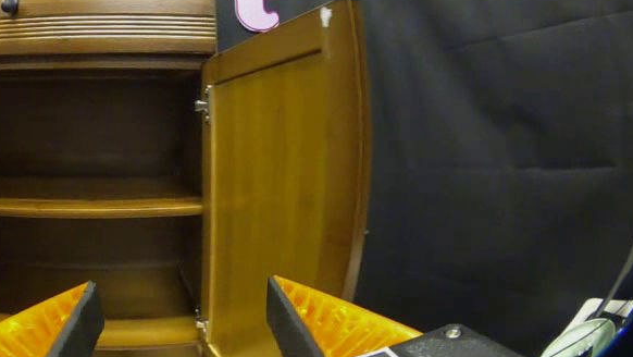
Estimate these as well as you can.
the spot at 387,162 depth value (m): 1.254
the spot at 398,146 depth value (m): 1.211
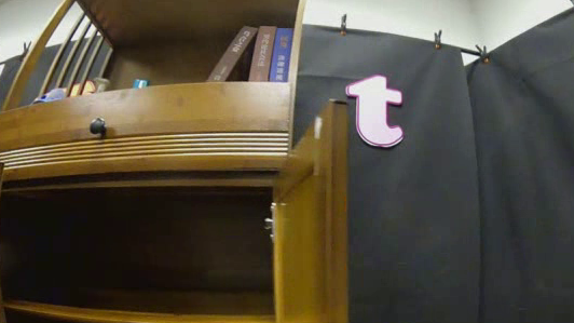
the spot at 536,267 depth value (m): 0.792
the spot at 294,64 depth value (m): 0.574
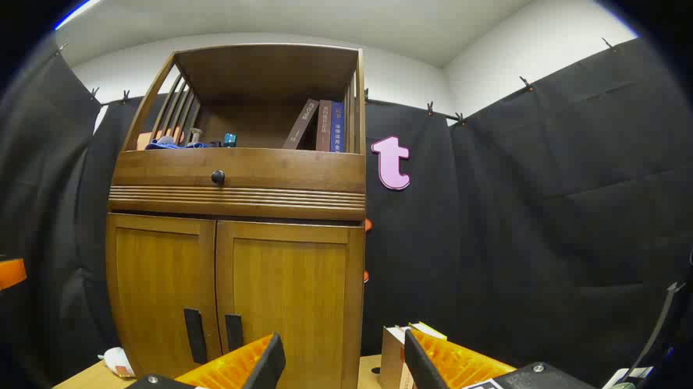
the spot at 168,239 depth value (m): 0.406
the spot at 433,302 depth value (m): 1.085
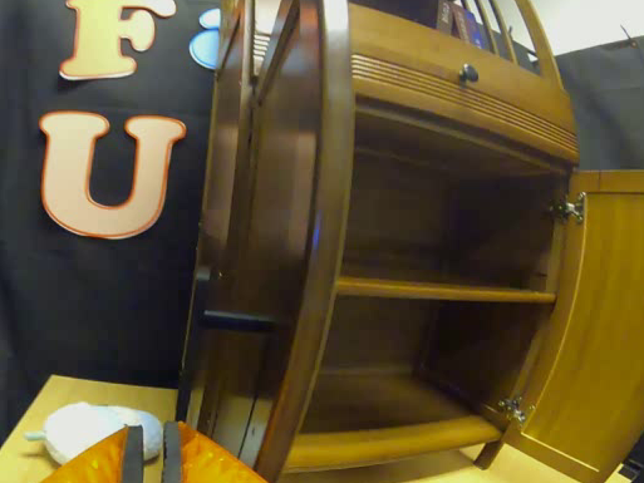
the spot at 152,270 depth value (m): 0.834
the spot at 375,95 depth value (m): 0.429
